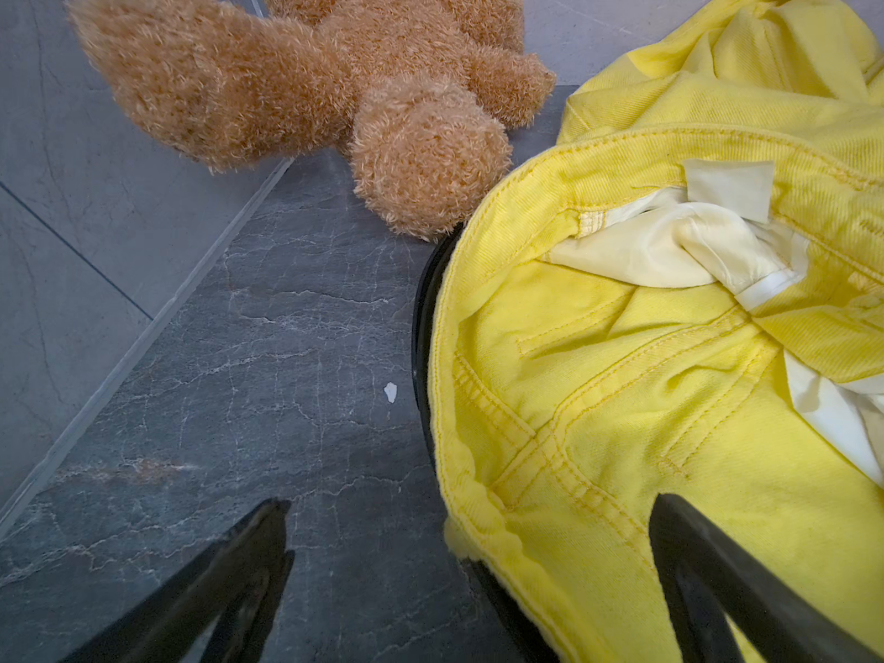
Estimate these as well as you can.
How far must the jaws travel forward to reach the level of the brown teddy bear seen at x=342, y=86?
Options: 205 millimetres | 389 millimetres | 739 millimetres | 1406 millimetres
205 millimetres
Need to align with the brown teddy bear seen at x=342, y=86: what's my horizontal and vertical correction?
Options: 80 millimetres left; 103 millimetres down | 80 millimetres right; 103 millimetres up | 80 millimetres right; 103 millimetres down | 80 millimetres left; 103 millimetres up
80 millimetres left; 103 millimetres up
